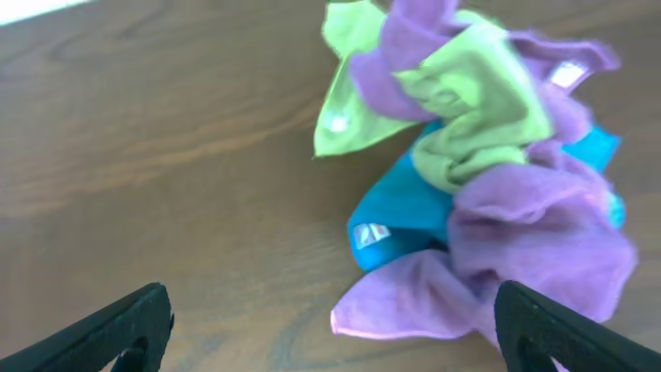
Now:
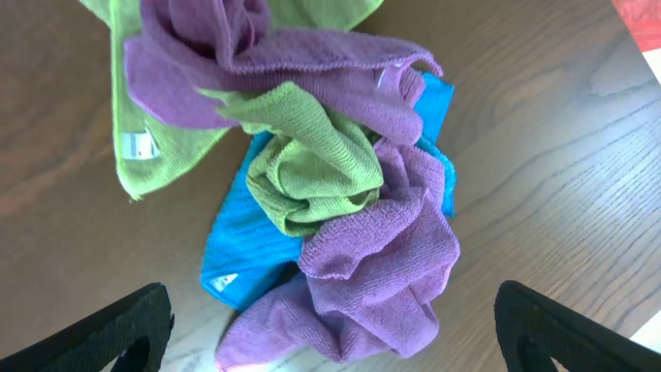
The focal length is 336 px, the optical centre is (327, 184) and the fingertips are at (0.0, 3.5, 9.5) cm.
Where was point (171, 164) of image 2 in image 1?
[352, 139]
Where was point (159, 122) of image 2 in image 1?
[357, 104]
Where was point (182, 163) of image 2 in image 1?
[359, 141]
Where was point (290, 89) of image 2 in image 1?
[487, 27]
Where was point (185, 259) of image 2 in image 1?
[336, 216]
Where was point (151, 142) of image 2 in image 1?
[344, 121]
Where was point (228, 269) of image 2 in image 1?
[378, 221]
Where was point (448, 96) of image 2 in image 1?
[613, 144]
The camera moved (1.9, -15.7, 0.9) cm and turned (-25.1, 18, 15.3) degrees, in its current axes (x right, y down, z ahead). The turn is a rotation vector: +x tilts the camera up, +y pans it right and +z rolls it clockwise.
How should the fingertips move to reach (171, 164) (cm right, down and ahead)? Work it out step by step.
Match in image 1: (352, 139)
Lens distortion: small
Corrected for the turn = (352, 139) rotated by (25.1, -18, -15.3) degrees = (200, -27)
Parallax in y = -27 - 164 = -191 px
Pixels from centre = -27 - 184 = -211 px
Depth = (focal length * move down - pixels from centre * move ahead) / parallax = (336 * (-15.7) - (-211) * 0.9) / (-191) = (-5275.2 - (-189.9)) / (-191) = -5085.3 / (-191) = 26.6 cm
Right of the camera = (x - centre x) * depth / focal length = (171 - 327) * 26.6 / 336 = -12.4 cm
Down from the camera = (y - centre y) * depth / focal length = (164 - 184) * 26.6 / 336 = -1.6 cm
Offset = (right, down, depth) - fingertips = (-12.4, -1.6, 26.6) - (0.0, 3.5, 9.5) = (-12.4, -5.1, 17.1) cm
Is that point where the fingertips would close? no
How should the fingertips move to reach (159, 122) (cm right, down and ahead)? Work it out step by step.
Match in image 1: (357, 104)
Lens distortion: small
Corrected for the turn = (357, 104) rotated by (25.1, -18, -15.3) degrees = (190, -80)
Parallax in y = -80 - 122 = -202 px
Pixels from centre = -80 - 184 = -264 px
Depth = (focal length * move down - pixels from centre * move ahead) / parallax = (336 * (-15.7) - (-264) * 0.9) / (-202) = (-5275.2 - (-237.6)) / (-202) = -5037.6 / (-202) = 24.9 cm
Right of the camera = (x - centre x) * depth / focal length = (159 - 327) * 24.9 / 336 = -12.4 cm
Down from the camera = (y - centre y) * depth / focal length = (122 - 184) * 24.9 / 336 = -4.6 cm
Offset = (right, down, depth) - fingertips = (-12.4, -4.6, 24.9) - (0.0, 3.5, 9.5) = (-12.4, -8.1, 15.4) cm
Is that point where the fingertips would close? no
